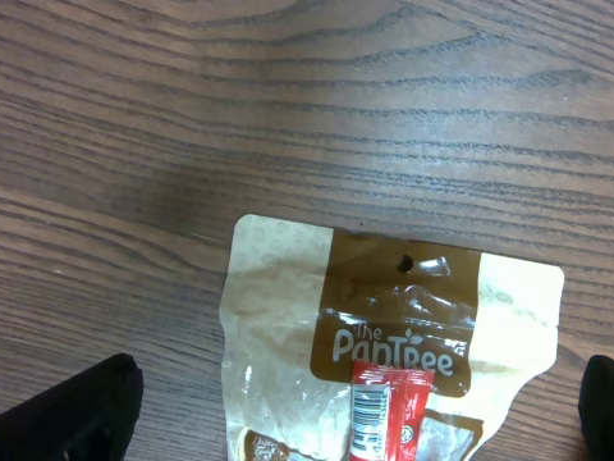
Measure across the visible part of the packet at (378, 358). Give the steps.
Real span ≈ 13.9 cm
Edge pixels: (224, 334), (524, 382)
Span in the image = √((524 - 224)² + (382 - 334)²) = 304 px
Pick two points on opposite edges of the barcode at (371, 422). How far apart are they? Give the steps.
Real span ≈ 1.4 cm
Edge pixels: (352, 422), (387, 423)
Span in the image = √((387 - 352)² + (423 - 422)²) = 35 px
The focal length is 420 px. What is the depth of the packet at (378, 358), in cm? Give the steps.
Distance = focal length · real span / span in the image = 420 · 13.9 / 304 = 19.2 cm
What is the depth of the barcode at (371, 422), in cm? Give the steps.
Distance = focal length · real span / span in the image = 420 · 1.4 / 35 = 16.8 cm
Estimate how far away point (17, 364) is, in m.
0.19
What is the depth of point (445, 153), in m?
0.19
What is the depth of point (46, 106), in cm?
17.2
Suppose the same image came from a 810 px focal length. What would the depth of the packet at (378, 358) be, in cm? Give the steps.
Distance = focal length · real span / span in the image = 810 · 13.9 / 304 = 37.0 cm
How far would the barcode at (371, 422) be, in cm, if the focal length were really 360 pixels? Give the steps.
Distance = focal length · real span / span in the image = 360 · 1.4 / 35 = 14.4 cm
